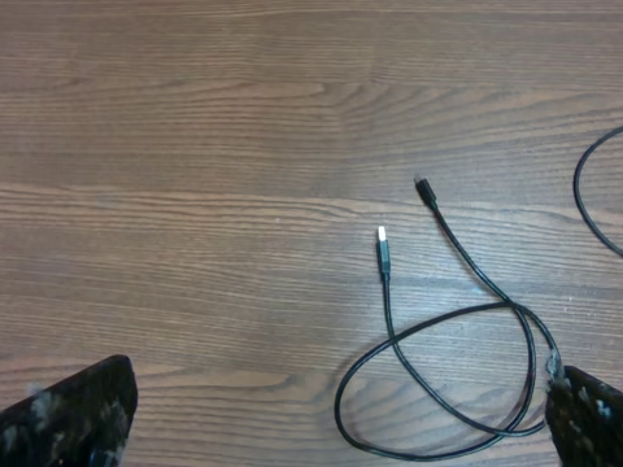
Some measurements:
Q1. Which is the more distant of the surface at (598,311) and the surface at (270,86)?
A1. surface at (270,86)

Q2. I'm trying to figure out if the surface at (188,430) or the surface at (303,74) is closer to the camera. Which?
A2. surface at (188,430)

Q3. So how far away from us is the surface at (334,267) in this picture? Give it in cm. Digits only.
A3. 38.7

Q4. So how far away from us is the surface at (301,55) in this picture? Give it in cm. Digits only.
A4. 44.3

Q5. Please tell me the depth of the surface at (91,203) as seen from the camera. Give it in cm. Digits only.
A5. 43.4

